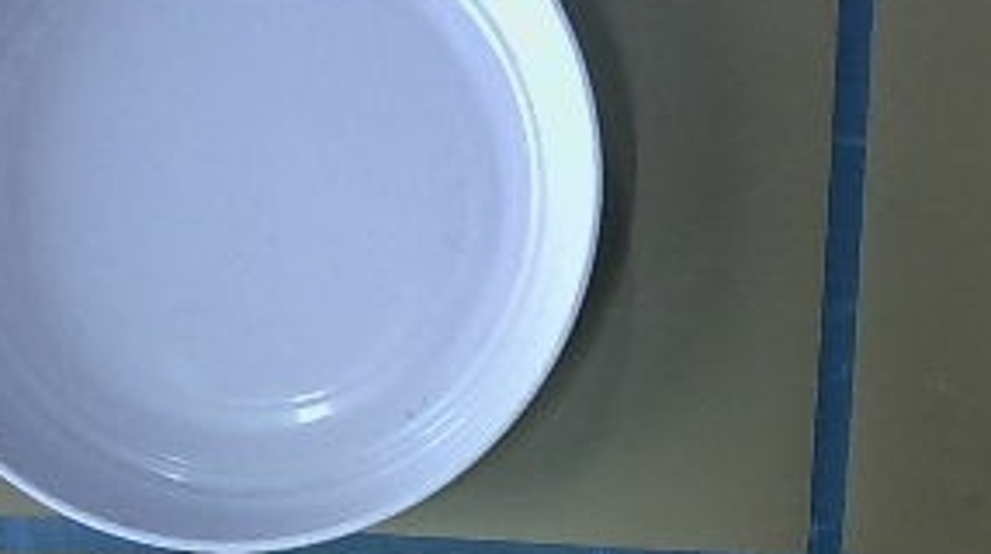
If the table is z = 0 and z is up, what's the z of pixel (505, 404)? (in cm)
roughly 1.8 centimeters

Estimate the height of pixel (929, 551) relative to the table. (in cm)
roughly 0.0 centimeters

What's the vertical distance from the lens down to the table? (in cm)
roughly 45.1 centimeters

